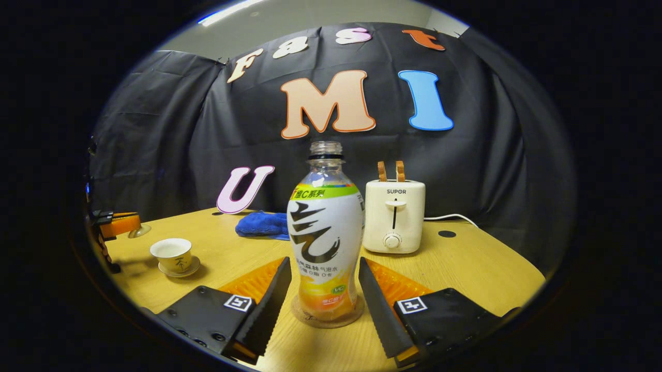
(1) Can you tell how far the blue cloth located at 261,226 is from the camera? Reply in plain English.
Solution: The camera is 412 mm from the blue cloth located at 261,226.
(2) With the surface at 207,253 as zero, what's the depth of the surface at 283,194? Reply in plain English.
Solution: The surface at 283,194 sits 435 mm further back.
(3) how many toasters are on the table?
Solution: just one
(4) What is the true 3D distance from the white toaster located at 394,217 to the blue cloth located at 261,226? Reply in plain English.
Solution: About 338 mm.
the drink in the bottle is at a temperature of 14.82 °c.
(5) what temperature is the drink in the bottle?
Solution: 14.82 °c
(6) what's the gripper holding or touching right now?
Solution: it has a plastic drink bottle between its jaws.
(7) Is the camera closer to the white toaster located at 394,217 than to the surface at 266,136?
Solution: Yes.
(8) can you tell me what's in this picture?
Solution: a fisheye view of a gripper around a drink bottle on a wooden table, with a toaster, a small cup, a blue cloth and big colorful letters in front of a black curtain.
